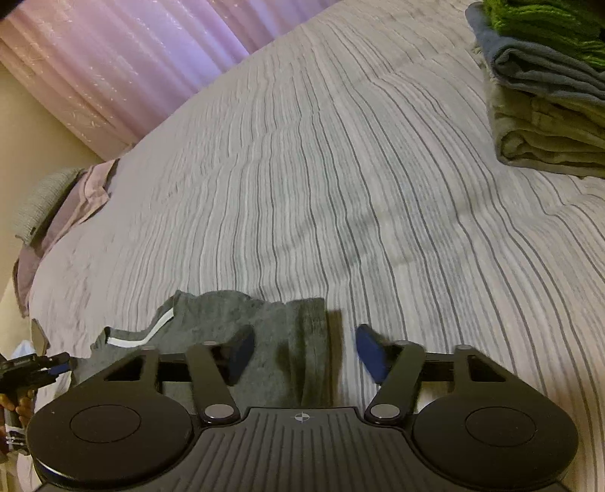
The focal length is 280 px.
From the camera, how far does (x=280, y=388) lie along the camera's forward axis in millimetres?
159

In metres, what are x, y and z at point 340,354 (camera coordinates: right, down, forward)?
(0.026, 0.052, 0.161)

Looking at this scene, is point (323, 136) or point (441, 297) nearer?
point (441, 297)

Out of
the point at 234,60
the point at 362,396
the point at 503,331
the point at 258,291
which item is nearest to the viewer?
the point at 503,331

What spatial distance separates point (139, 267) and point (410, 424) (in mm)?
419

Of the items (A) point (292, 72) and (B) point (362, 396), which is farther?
(A) point (292, 72)

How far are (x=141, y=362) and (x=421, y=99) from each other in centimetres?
29.4

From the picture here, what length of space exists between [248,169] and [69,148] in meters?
1.97

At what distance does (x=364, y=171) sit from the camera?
21.7cm

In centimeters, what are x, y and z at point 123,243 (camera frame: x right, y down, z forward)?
(-33.9, -4.5, 48.1)

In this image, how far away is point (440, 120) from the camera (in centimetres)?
19.9

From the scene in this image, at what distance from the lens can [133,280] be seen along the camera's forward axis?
1.223 ft

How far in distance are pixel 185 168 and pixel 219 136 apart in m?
0.09

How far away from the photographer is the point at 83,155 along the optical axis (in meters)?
1.46

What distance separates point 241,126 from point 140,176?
0.43 m

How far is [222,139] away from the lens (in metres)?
0.43

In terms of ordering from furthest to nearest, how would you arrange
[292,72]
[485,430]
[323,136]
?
[292,72] → [323,136] → [485,430]

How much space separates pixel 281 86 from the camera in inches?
15.87

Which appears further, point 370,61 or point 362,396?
point 370,61

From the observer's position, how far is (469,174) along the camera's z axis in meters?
0.17

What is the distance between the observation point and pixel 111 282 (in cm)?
42.8

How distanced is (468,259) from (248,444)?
0.15 metres

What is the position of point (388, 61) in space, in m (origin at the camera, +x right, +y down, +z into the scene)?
(0.116, -0.258, 0.276)
